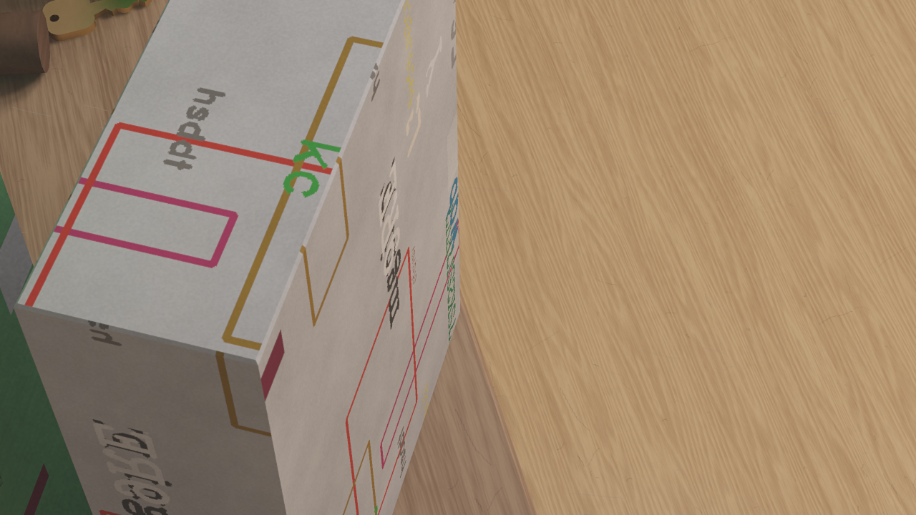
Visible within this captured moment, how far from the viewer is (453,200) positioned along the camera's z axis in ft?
1.96

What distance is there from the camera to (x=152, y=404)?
42.9 centimetres

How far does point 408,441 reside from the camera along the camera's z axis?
2.010 ft

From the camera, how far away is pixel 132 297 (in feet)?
1.34

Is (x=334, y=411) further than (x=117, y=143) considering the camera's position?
Yes

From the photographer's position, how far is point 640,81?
1.52 m

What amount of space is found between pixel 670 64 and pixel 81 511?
102.9 cm

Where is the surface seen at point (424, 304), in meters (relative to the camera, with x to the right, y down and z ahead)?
(-0.011, 0.015, 0.586)

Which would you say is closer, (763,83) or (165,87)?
(165,87)

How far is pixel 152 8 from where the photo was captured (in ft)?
2.46

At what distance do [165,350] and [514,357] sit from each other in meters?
0.96

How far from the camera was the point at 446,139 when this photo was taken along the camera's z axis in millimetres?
561

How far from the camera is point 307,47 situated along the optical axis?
452mm

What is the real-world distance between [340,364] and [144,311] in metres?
0.09

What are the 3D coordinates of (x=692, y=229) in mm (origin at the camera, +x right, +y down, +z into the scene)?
(185, -22, 1429)

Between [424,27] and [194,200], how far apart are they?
9.8cm

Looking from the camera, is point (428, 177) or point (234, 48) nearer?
point (234, 48)

